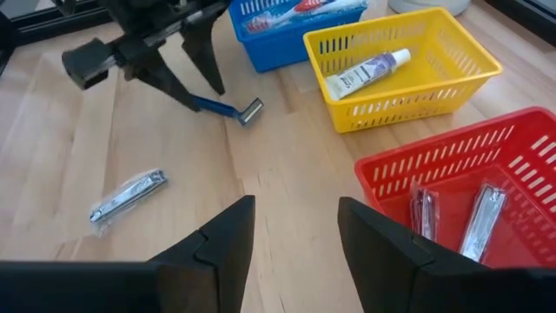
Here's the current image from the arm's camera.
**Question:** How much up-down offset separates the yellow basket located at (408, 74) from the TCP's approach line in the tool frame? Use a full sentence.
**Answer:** Seen from the wrist camera, the yellow basket located at (408, 74) sits off the gripper axis vertically, at 33 mm up.

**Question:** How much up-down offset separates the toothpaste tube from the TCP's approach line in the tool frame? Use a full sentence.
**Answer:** Seen from the wrist camera, the toothpaste tube sits off the gripper axis vertically, at 36 mm up.

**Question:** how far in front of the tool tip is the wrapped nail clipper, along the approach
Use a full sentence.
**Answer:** Along the gripper's pointing direction, the wrapped nail clipper lies ahead of the fingertips by 143 mm.

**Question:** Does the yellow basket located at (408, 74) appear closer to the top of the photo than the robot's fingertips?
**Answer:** Yes.

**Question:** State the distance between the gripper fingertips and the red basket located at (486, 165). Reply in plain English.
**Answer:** Straight-line range from the fingertips to the red basket located at (486, 165): 219 mm.

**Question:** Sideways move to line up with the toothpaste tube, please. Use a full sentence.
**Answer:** For the fingers to line up with the toothpaste tube, the hand should shift 89 mm right.

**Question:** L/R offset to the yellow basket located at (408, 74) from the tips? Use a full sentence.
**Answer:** The off-center distance of the yellow basket located at (408, 74) from the gripper centerline is 143 mm right.

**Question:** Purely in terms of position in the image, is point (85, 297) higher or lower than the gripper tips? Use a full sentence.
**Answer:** Point (85, 297) is lower in the image.

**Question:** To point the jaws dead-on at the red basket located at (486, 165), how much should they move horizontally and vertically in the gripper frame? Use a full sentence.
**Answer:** In the end effector's frame, pointing the fingers straight at the red basket located at (486, 165) calls for a shift of 173 mm right and 35 mm down.

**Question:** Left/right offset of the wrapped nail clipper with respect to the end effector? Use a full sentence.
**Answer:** The side offset from the fingertips to the wrapped nail clipper works out to 151 mm left.

